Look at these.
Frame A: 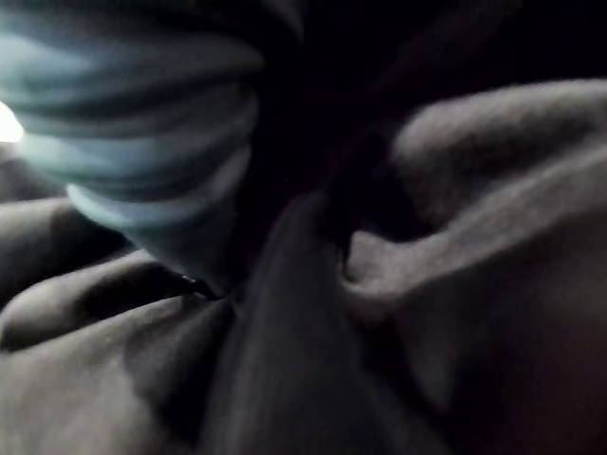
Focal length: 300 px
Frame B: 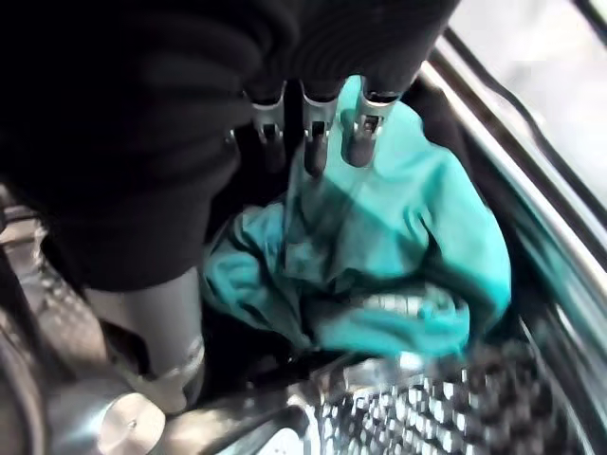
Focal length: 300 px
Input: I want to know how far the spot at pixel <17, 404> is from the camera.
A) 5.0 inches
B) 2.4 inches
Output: A
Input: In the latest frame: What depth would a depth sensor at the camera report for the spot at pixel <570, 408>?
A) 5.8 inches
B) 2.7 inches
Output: A
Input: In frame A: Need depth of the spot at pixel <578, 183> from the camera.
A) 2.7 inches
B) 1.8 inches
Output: A
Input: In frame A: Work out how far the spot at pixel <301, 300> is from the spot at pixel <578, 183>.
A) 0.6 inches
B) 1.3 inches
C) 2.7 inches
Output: C
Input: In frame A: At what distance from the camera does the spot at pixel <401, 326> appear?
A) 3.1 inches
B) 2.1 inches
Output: A
